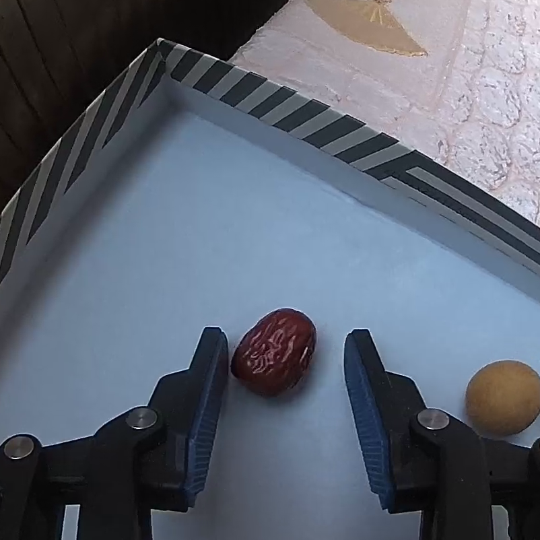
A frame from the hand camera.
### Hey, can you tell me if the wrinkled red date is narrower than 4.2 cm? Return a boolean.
True

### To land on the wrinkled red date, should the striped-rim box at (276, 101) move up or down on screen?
Down

